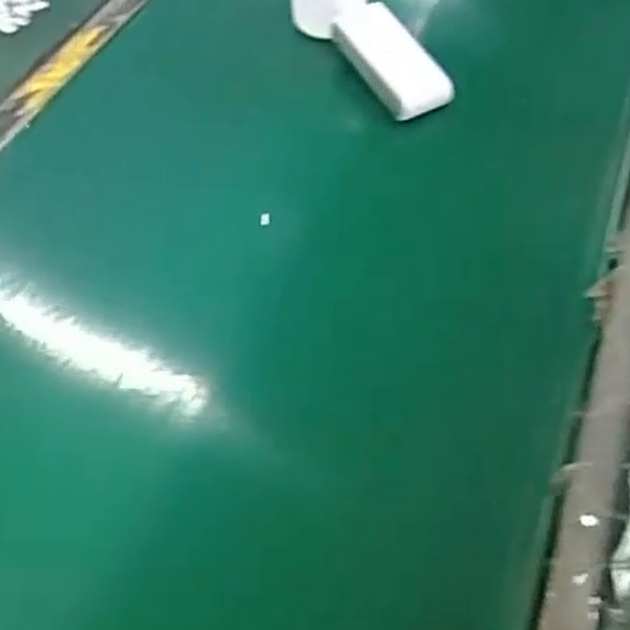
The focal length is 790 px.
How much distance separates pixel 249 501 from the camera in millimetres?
632

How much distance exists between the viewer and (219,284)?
67.4 cm

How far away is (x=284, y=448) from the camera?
0.672 m

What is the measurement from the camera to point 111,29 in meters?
0.609

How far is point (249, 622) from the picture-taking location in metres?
0.578

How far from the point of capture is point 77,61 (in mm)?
579

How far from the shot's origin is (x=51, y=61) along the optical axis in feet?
1.908

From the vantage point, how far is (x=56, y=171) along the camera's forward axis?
55.9 centimetres

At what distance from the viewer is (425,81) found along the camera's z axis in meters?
0.522
